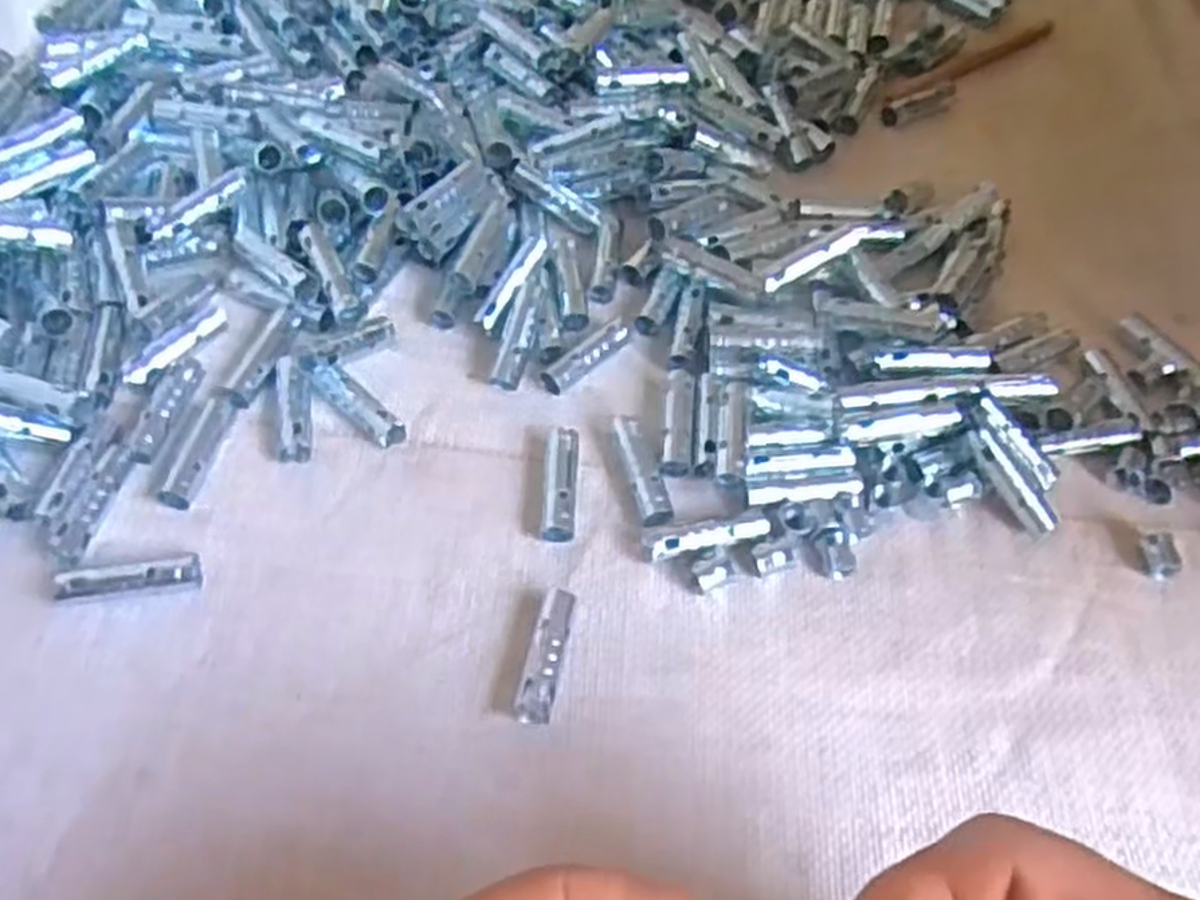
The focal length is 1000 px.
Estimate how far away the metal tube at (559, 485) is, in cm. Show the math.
Endpoints: (563, 427), (557, 542)
True size ≈ 3.7 cm
Size in pixels = √((563 - 557)² + (542 - 427)²) = 115 px
Depth = focal length × true size / size in pixels = 1000 × 3.7 / 115 = 32.2 cm
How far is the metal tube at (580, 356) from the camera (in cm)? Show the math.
Endpoints: (544, 388), (628, 323)
True size ≈ 3.7 cm
Size in pixels = √((628 - 544)² + (388 - 323)²) = 106 px
Depth = focal length × true size / size in pixels = 1000 × 3.7 / 106 = 34.9 cm
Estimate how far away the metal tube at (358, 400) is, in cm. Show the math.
Endpoints: (314, 368), (400, 443)
True size ≈ 3.8 cm
Size in pixels = √((400 - 314)² + (443 - 368)²) = 114 px
Depth = focal length × true size / size in pixels = 1000 × 3.8 / 114 = 33.3 cm
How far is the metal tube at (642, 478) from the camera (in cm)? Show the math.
Endpoints: (621, 416), (661, 525)
True size ≈ 3.8 cm
Size in pixels = √((661 - 621)² + (525 - 416)²) = 116 px
Depth = focal length × true size / size in pixels = 1000 × 3.8 / 116 = 32.8 cm
